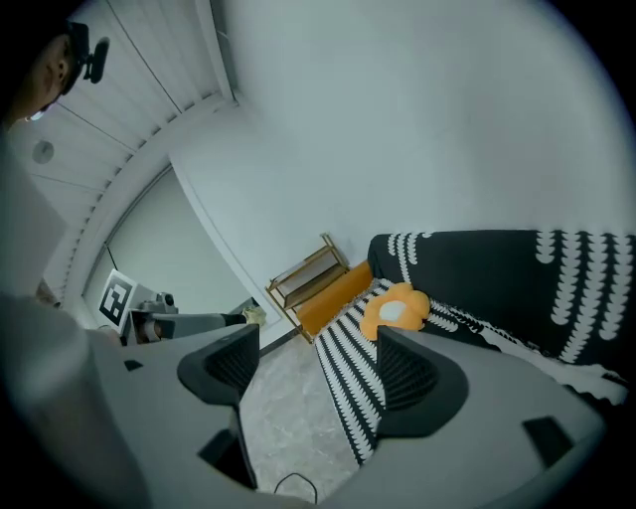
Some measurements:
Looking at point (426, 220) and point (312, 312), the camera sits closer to point (426, 220).
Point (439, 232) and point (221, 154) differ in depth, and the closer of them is point (439, 232).
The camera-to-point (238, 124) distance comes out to 1.2 metres.
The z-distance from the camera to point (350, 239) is 1.2 metres.
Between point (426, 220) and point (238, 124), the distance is 1.9 metres.
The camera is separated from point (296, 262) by 1.5 metres.
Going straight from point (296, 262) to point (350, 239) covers 0.6 metres.
